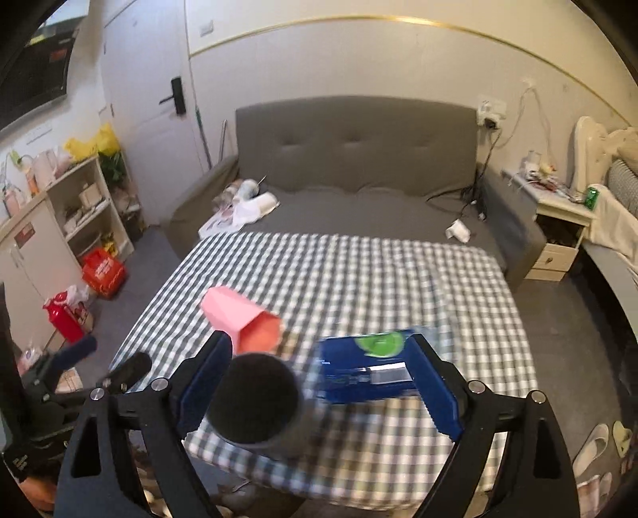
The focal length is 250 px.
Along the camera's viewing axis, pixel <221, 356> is 97mm out.
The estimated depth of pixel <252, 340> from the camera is 248mm.
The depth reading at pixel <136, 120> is 1117mm.
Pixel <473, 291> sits 314mm from the camera.
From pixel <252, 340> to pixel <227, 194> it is 961mm.
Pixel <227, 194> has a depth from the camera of 1042mm.
